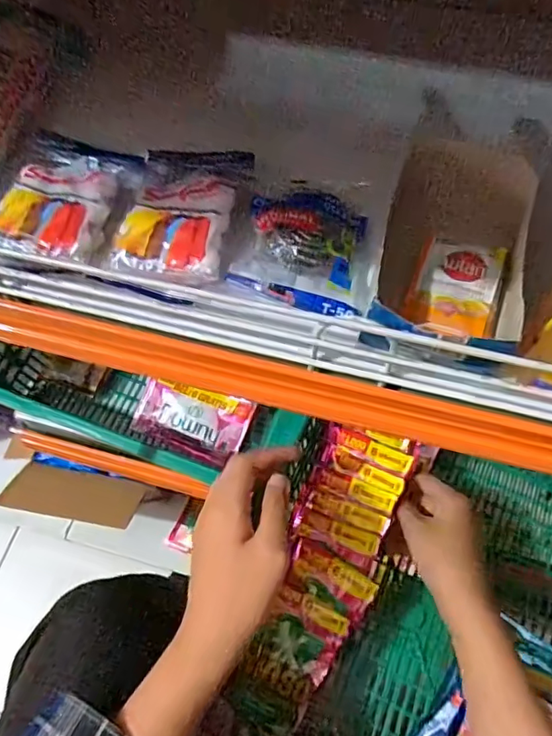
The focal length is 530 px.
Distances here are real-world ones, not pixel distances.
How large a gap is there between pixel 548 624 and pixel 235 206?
1.409 feet

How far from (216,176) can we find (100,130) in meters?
0.132

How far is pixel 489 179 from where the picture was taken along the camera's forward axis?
397mm

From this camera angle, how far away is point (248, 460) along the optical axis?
358 millimetres

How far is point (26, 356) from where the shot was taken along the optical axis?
1.746ft

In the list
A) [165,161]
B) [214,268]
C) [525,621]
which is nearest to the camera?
[214,268]

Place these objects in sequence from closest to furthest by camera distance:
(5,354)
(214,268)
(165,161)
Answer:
(214,268), (165,161), (5,354)

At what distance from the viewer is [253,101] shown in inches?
17.03

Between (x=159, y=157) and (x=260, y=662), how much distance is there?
1.227ft

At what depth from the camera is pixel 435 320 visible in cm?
29.2

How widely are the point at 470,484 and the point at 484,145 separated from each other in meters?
0.302

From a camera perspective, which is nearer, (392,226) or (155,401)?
(392,226)

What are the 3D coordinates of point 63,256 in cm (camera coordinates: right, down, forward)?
(-12.5, -6.6, 30.9)

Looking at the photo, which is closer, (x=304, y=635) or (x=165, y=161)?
(x=165, y=161)

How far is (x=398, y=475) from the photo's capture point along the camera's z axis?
441 mm

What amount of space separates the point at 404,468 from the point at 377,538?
6.2 cm

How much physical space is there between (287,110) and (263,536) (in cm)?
33.3

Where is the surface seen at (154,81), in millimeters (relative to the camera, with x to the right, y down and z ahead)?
(-95, -224, 411)

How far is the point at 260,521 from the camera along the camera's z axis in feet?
1.113

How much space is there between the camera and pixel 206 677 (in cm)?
29.7

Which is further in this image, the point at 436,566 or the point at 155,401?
the point at 155,401

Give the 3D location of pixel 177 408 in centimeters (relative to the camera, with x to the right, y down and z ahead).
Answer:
(-9.8, 4.0, 52.7)

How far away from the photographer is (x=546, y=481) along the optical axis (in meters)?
0.506
